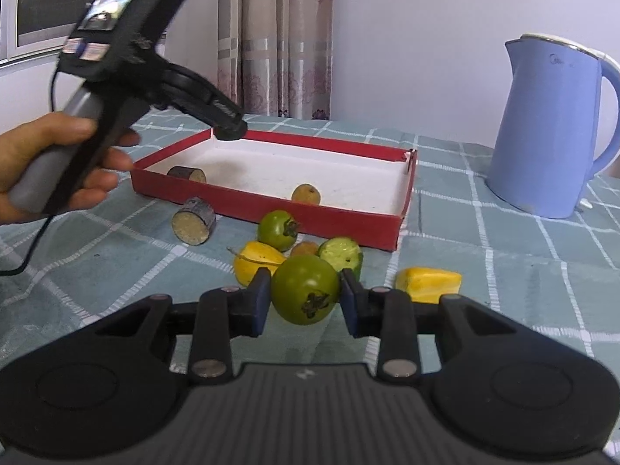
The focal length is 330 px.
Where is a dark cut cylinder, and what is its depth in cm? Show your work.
Pixel: (193, 220)
Edge pixels: (180, 208), (209, 237)
Size in the image = √((209 - 180)² + (237 - 208)²) = 41 px
Actual size ≈ 3.6 cm
Distance = focal length × actual size / size in the image = 330 × 3.6 / 41 = 29.0 cm
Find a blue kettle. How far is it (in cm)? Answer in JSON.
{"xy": [551, 124], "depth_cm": 30.8}
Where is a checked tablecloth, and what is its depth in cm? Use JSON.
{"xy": [533, 277], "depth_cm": 23.9}
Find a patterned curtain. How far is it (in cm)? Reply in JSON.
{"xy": [280, 15], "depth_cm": 99.2}
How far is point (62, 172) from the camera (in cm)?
16.5
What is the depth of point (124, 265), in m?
0.247
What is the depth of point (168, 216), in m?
0.322
